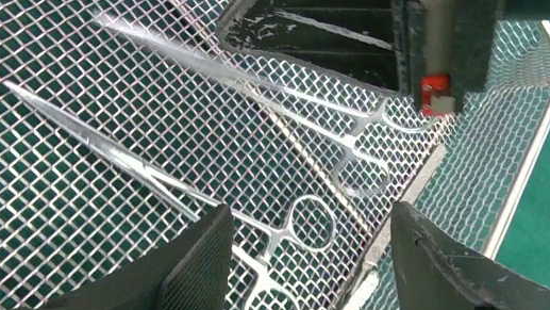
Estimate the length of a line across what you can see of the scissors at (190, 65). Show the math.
Actual span ≈ 14.5 cm
Edges: (99, 24), (356, 141)
Span in pixels = √((356 − 99)² + (141 − 24)²) = 282 px
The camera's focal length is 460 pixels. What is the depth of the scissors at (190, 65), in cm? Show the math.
Distance from the camera = focal length × actual span ÷ span in pixels = 460 × 14.5 ÷ 282 = 23.7 cm
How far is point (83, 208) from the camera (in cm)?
18.0
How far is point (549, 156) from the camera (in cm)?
40.1
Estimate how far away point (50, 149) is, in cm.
17.7
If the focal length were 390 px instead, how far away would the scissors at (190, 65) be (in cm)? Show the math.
Distance from the camera = focal length × actual span ÷ span in pixels = 390 × 14.5 ÷ 282 = 20.1 cm
